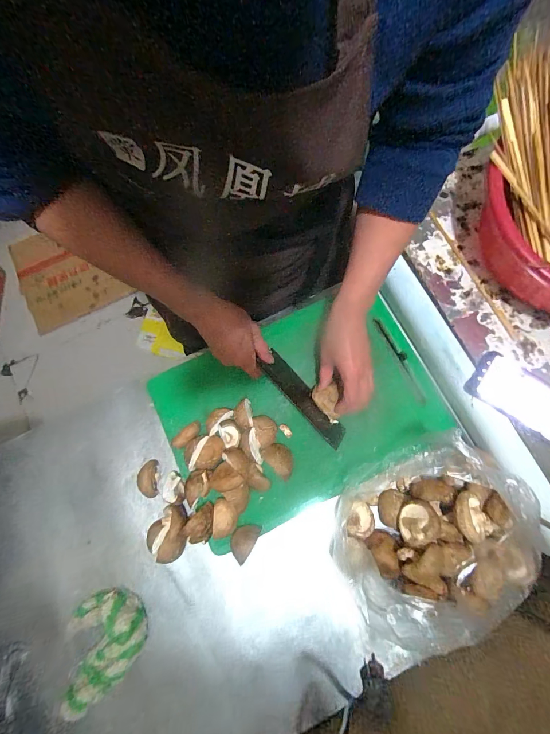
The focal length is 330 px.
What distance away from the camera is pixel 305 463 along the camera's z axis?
58.0 cm

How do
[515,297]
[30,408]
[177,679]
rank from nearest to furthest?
[177,679] < [515,297] < [30,408]

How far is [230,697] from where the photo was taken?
48.8 centimetres

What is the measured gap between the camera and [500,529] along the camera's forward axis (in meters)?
0.499

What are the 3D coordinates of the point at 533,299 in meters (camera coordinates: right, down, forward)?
(0.426, -0.112, 0.548)

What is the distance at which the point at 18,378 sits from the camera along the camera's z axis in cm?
147.1

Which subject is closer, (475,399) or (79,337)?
(475,399)

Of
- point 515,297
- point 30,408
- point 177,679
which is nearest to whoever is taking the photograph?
point 177,679

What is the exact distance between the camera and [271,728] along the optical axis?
0.484 metres

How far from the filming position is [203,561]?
574 mm

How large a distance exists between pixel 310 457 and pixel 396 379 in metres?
0.220

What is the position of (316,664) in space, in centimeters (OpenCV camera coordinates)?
(6.3, 45.3, 50.8)

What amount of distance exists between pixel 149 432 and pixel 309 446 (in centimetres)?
28.8

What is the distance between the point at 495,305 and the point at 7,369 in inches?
71.71

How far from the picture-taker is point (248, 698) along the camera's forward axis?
49.1 centimetres

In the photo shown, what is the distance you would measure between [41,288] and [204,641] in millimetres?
1639

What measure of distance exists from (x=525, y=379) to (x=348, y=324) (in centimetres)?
30.2

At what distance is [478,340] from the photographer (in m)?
0.548

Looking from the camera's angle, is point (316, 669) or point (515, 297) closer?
point (316, 669)

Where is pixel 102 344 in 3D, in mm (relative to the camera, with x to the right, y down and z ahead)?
(-793, -104, 1534)

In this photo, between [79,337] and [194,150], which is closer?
[194,150]

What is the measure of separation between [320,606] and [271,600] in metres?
0.082

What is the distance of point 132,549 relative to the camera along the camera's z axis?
0.557 m
